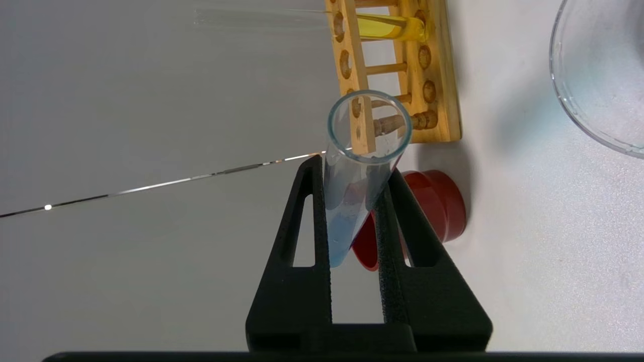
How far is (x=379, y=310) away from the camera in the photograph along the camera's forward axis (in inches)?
20.71

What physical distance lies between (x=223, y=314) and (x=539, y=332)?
0.38 meters

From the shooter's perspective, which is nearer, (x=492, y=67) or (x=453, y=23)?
(x=492, y=67)

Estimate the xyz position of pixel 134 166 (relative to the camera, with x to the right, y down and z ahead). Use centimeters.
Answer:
(-22.9, -1.5, 40.1)

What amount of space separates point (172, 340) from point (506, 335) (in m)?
0.41

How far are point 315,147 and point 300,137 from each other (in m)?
0.03

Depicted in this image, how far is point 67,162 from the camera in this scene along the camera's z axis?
0.38 m

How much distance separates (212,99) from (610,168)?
0.40 metres

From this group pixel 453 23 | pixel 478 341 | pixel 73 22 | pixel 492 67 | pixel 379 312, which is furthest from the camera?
pixel 379 312

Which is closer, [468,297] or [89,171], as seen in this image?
[468,297]

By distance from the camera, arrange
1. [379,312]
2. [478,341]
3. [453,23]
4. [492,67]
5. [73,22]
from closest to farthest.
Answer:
[478,341]
[492,67]
[453,23]
[73,22]
[379,312]

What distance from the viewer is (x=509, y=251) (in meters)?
0.25

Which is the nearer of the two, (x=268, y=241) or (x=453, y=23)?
(x=453, y=23)

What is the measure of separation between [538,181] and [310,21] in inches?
14.02

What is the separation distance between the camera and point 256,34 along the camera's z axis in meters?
0.43

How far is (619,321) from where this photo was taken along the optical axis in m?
0.19

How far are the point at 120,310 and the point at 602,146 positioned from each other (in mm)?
511

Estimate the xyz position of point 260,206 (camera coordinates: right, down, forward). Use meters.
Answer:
(-0.082, 0.039, 0.454)

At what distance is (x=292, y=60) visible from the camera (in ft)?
1.46

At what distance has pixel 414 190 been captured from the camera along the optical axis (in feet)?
0.93

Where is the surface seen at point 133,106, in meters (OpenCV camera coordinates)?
(-0.226, -0.088, 0.393)

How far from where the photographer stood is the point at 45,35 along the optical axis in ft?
1.17

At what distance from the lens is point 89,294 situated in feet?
1.32
